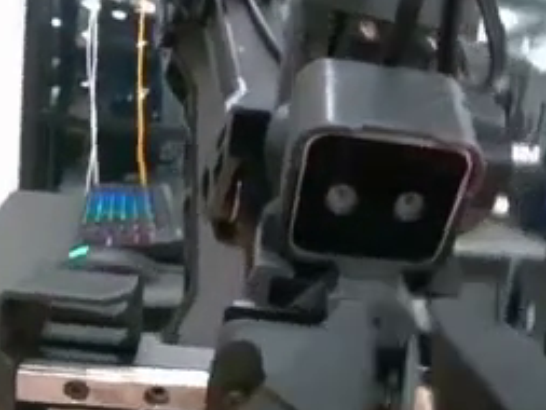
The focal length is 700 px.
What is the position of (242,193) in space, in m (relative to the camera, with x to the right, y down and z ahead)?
(-0.012, -0.005, 0.303)

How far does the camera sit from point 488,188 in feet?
0.585

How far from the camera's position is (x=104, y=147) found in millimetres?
3512

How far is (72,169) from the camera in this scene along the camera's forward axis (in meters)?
3.563

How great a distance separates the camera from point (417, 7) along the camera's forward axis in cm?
21.6

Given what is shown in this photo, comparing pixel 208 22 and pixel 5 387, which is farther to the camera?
pixel 208 22

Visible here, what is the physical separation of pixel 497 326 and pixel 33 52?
3648 mm

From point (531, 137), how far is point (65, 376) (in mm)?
3563

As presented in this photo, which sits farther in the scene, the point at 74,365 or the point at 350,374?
the point at 74,365

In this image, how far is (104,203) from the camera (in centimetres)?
120.5

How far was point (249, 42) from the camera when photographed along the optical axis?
416mm

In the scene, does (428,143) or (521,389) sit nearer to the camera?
(521,389)

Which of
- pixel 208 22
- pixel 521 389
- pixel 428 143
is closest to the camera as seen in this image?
pixel 521 389

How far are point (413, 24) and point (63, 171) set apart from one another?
352.1 centimetres

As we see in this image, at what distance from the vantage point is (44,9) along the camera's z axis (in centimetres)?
340.8

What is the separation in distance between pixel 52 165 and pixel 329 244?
11.672 ft

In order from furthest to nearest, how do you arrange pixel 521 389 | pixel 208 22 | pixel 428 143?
pixel 208 22
pixel 428 143
pixel 521 389

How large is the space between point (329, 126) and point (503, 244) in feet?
2.861

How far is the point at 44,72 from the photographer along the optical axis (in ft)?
11.384

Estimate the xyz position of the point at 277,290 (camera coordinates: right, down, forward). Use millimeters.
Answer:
(2, 24, 198)

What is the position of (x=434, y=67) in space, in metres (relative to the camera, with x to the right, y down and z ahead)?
(0.054, -0.046, 0.229)

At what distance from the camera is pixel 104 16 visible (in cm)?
338.6

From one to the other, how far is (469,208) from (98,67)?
3434mm
